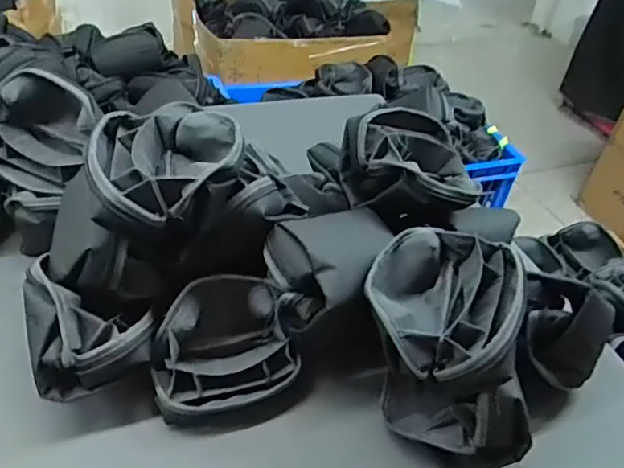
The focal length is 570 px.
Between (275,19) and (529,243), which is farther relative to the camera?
(275,19)

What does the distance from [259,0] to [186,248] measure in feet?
6.034

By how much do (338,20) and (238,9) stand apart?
0.402 metres

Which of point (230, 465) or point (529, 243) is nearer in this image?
point (230, 465)

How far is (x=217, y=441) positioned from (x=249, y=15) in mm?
1921

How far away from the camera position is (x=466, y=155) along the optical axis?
1928 mm

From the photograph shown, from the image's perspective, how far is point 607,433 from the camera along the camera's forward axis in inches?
25.52

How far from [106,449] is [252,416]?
0.161 meters

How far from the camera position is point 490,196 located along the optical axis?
213.6cm

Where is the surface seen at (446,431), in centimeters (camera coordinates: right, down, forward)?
(14.0, 20.5, 58.9)

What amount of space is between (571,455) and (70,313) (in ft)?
1.850

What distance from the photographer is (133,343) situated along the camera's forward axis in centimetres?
59.6

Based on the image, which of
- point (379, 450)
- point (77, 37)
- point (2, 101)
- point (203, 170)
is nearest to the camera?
point (203, 170)

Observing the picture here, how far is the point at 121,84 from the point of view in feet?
4.888

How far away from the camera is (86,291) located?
620mm

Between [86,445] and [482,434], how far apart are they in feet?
1.386

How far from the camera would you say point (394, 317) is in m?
0.553

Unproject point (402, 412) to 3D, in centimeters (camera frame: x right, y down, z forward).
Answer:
(10.2, 20.2, 64.0)

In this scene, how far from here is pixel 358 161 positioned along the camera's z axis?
73.6 cm

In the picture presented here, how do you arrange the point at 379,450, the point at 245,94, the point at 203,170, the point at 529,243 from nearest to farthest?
the point at 203,170, the point at 379,450, the point at 529,243, the point at 245,94

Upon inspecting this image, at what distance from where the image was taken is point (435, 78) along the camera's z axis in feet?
7.153

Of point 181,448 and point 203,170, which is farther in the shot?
point 181,448

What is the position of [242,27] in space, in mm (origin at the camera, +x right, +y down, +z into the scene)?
(-273, -809, 2227)
